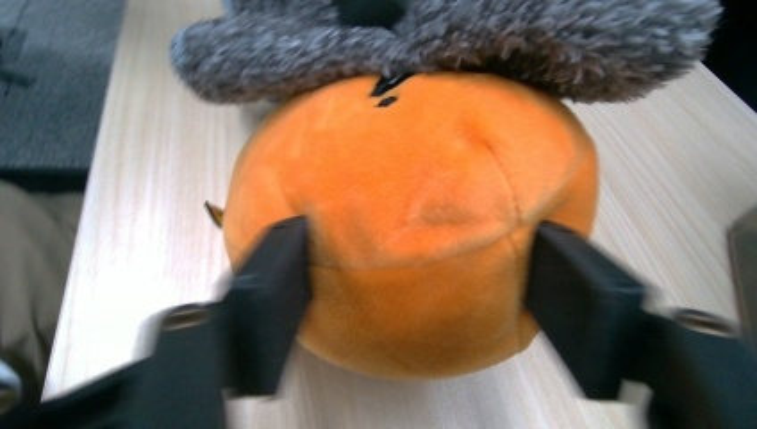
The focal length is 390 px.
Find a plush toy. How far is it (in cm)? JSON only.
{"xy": [422, 147], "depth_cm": 8.4}
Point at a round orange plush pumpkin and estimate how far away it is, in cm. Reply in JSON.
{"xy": [424, 172], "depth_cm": 8.2}
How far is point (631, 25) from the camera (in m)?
0.089
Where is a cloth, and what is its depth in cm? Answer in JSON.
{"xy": [38, 217], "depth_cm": 23.5}
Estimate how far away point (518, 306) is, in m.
0.087
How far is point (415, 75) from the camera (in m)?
0.110
